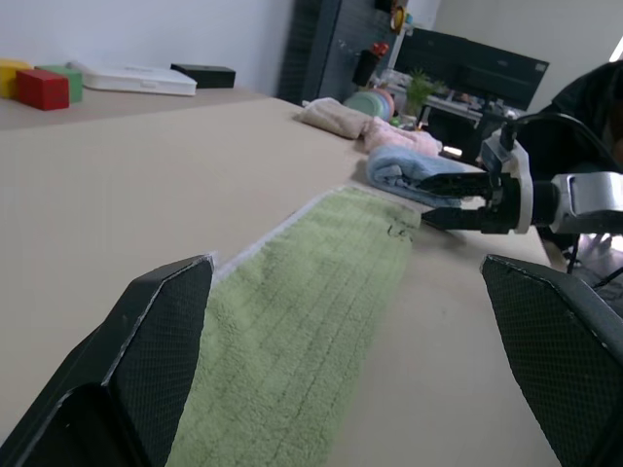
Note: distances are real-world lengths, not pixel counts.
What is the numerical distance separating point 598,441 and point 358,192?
1.419ft

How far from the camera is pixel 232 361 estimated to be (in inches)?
7.83

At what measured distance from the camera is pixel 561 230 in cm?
38.5

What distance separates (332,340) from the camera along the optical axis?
23.6cm

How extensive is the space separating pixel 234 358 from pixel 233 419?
35 millimetres

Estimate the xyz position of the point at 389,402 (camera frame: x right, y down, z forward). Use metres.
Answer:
(0.043, 0.090, 0.206)

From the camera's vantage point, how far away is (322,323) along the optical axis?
246 millimetres

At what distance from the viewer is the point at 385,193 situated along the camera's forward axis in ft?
1.73

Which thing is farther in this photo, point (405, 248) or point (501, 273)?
point (405, 248)

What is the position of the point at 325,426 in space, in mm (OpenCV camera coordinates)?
(7, 91, 182)

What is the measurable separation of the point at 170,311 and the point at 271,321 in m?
0.16

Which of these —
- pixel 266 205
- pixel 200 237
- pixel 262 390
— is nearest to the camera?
pixel 262 390

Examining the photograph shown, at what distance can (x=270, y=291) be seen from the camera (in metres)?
0.26

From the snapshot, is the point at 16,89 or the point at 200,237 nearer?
the point at 200,237

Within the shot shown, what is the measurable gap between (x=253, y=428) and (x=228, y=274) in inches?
4.49

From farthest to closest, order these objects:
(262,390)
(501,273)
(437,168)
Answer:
(437,168)
(262,390)
(501,273)

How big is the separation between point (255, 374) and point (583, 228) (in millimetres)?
360

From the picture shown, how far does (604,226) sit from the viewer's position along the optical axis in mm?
371

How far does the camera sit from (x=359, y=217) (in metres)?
0.41

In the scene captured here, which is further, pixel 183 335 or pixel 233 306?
pixel 233 306

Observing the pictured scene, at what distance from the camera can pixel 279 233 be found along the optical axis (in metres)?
0.33

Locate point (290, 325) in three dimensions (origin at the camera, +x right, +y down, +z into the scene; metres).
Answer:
(-0.012, 0.055, 0.236)

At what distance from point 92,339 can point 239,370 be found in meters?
0.14
